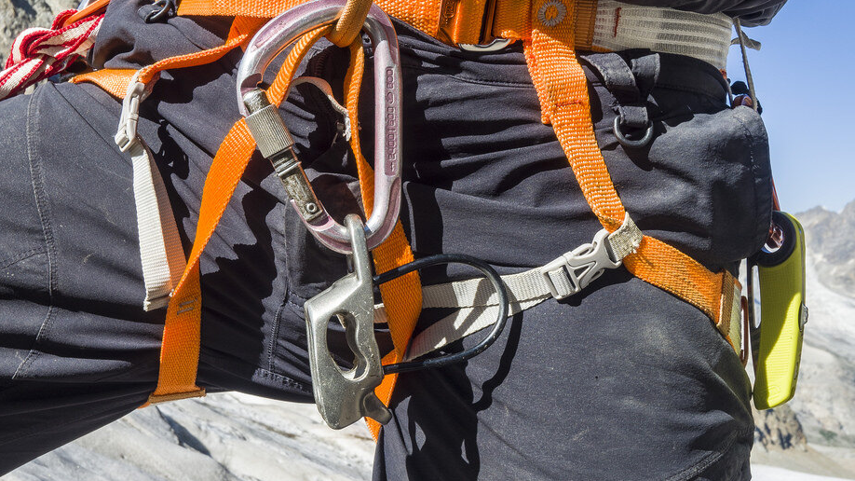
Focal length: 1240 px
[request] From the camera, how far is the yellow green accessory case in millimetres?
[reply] 658 millimetres
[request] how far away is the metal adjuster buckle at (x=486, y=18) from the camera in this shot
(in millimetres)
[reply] 577 millimetres
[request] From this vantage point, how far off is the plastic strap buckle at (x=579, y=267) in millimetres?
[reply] 564 millimetres
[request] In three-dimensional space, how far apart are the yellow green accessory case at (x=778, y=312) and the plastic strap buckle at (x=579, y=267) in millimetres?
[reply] 155 millimetres
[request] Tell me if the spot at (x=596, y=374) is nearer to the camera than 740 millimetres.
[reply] yes
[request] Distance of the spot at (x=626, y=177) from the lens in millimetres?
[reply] 576 millimetres
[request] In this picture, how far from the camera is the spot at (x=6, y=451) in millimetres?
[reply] 644 millimetres
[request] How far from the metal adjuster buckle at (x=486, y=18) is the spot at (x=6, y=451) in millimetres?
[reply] 330 millimetres
